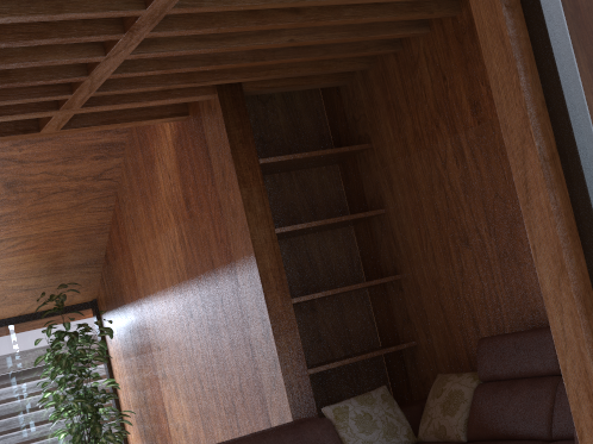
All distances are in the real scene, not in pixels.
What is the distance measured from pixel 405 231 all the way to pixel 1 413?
11.8ft

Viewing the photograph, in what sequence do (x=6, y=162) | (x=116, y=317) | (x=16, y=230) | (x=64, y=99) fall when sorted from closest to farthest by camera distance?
(x=64, y=99) → (x=6, y=162) → (x=16, y=230) → (x=116, y=317)

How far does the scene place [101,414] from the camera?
7842 millimetres

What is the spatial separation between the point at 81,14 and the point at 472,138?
2.03m

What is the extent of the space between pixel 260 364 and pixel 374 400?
0.73 metres

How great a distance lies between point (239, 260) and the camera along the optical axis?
5.70m

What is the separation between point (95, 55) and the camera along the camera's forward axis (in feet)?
14.8

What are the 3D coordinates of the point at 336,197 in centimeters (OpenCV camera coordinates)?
(24, -15, 626)

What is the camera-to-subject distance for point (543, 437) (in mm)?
4343

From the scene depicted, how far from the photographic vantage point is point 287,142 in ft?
20.3

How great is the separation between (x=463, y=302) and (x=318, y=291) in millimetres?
1027

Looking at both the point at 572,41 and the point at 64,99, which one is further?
the point at 64,99

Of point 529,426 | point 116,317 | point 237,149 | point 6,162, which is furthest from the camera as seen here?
point 116,317

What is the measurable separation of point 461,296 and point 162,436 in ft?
9.28

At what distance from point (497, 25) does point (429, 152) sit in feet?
10.6

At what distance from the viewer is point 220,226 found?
19.2 ft

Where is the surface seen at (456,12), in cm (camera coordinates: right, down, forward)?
(76, -100, 499)

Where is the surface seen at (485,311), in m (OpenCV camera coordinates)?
(0.94, 0.45, 5.22)

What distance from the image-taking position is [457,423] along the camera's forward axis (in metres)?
4.90

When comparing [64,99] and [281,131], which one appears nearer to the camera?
[64,99]

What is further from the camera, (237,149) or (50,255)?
(50,255)

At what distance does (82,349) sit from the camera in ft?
24.2

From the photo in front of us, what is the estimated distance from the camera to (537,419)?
14.4ft
